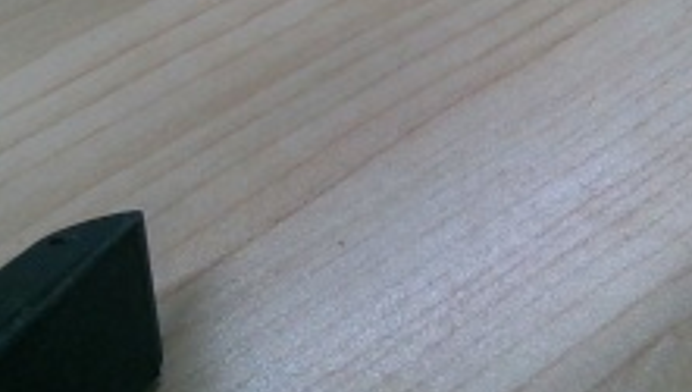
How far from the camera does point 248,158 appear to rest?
141 mm

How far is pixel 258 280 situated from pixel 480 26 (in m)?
0.073

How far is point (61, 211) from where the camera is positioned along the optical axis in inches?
5.41

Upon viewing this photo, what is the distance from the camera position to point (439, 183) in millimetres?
136

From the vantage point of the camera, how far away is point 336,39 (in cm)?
14.9

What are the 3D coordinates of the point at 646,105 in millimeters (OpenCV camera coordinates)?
(64, -19, 139)

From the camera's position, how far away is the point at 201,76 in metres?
0.147

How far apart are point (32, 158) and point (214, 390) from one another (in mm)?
62

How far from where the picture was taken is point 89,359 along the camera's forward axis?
8.0 centimetres

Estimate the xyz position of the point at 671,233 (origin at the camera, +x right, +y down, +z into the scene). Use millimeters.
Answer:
(64, 7, 127)

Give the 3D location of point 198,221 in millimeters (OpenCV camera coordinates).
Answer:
(-28, 5, 136)

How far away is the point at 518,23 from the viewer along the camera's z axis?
0.148 meters

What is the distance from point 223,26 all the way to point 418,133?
50mm

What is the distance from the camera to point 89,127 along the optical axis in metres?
0.143

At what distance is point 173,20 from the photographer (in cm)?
15.4

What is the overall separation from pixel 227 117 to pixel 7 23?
5.6 centimetres

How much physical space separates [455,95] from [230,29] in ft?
0.170

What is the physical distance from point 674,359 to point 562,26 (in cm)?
7.4
